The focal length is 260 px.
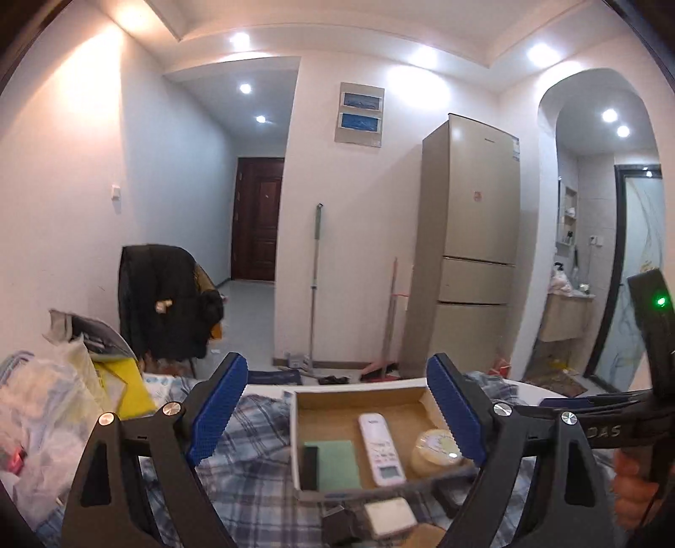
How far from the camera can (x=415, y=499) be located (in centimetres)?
23.5

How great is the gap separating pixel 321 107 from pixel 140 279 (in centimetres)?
158.8

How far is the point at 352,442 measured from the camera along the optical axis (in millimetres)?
334

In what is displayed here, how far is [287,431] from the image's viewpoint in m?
0.35

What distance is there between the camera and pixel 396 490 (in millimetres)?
239

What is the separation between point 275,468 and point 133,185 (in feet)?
7.24

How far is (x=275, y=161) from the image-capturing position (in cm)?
394.9

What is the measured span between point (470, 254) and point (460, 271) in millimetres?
111

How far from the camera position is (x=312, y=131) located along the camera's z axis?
1549mm

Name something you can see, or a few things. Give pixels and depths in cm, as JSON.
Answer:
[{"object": "fridge", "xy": [473, 236], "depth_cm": 126.4}, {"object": "remote", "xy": [380, 447], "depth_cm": 31.5}, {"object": "box", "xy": [359, 390], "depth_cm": 40.5}]

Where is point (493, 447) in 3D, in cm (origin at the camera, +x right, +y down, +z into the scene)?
(4.7, 4.9, 5.6)

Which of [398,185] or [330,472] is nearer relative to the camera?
[330,472]

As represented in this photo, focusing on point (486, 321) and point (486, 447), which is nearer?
point (486, 447)

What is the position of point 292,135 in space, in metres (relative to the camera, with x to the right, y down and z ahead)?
(-0.305, -1.022, 1.546)

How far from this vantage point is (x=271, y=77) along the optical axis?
178.7cm

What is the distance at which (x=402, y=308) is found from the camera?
183.7cm

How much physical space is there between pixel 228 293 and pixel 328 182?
257.7cm

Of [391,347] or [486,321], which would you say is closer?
[486,321]
